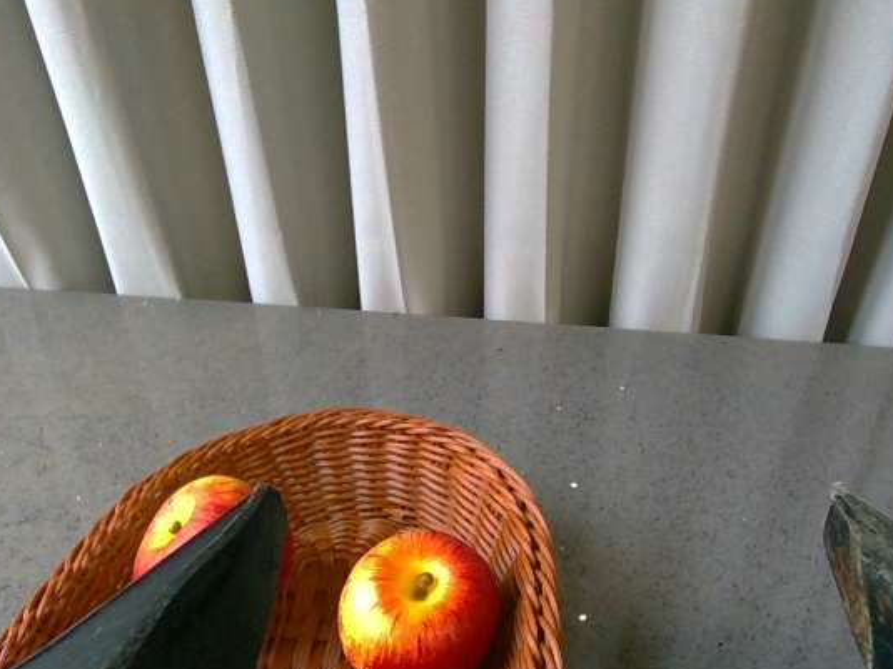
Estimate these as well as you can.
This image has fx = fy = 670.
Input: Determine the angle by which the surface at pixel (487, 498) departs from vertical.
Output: 18 deg
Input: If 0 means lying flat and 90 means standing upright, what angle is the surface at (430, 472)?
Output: 73 deg
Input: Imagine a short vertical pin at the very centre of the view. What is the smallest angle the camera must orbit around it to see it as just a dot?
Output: 61 deg
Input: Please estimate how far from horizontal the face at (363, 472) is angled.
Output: 70 deg
